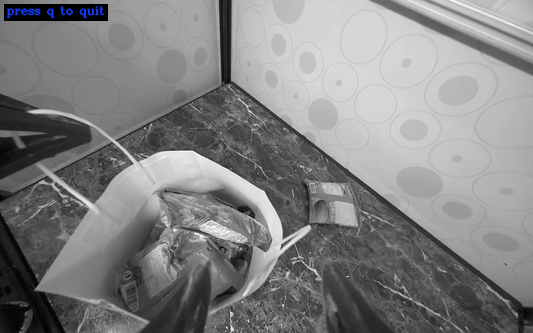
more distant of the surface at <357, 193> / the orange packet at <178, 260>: the surface at <357, 193>
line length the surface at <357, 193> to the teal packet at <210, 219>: 51 centimetres
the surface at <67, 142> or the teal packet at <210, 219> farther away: the teal packet at <210, 219>
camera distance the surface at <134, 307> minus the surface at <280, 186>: -32 centimetres
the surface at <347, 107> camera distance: 56 centimetres
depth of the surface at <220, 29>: 66 centimetres
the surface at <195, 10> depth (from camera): 57 centimetres
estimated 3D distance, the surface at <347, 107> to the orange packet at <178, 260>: 55 centimetres
